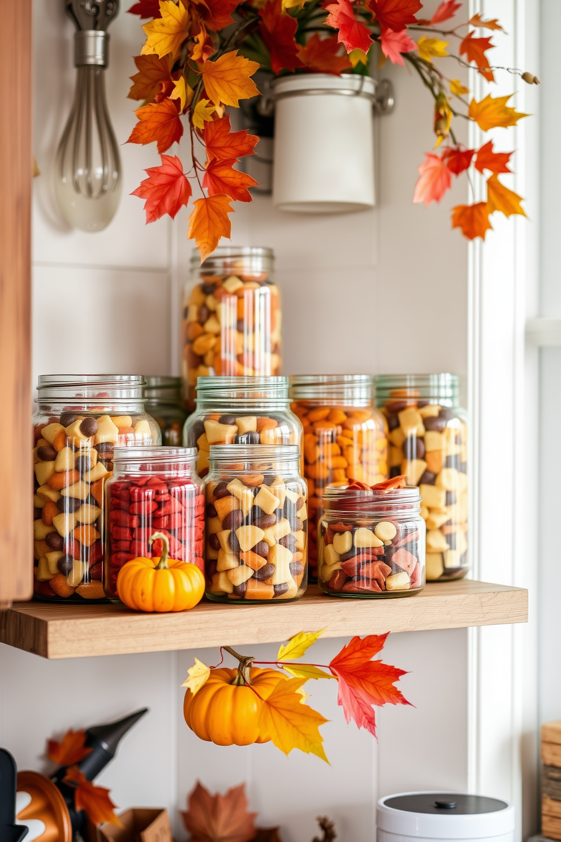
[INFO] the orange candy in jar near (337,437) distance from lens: 1.23 m
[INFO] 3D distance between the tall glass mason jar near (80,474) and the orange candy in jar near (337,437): 0.23 m
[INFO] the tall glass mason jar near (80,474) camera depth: 1.12 m
